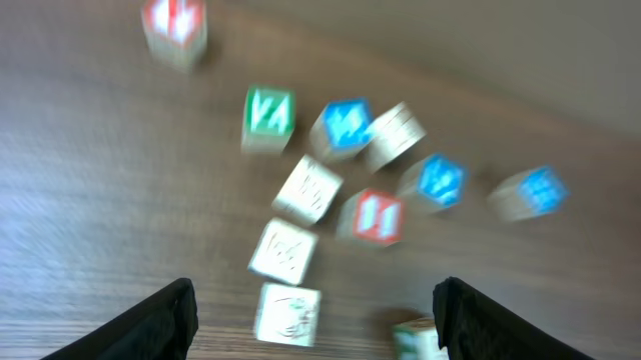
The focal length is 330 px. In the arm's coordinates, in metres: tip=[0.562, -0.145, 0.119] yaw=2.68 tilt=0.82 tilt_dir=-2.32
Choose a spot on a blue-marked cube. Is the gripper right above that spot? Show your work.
Blue-marked cube: pixel (339, 134)
Where the gripper would land: (270, 291)
Gap right in the image: about 0.041 m
Gap up in the image: about 0.101 m
Image right, in the arm's axes = (cos(yaw), sin(yaw)) = (cos(2.68), sin(2.68)) = (-0.895, 0.445)
Image up, in the arm's axes = (-sin(yaw), cos(yaw)) = (-0.445, -0.895)
Move = gap right * image right + gap up * image up = 0.041 * (-0.895, 0.445) + 0.101 * (-0.445, -0.895) = (-0.082, -0.072) m
Goal = tip + move = (0.562, -0.145) + (-0.082, -0.072) = (0.480, -0.217) m
Length of the move = sqrt((-0.082)^2 + (-0.072)^2) = 0.109 m
Lined up (within 0.02 m)? 0.109 >= 0.02, so no
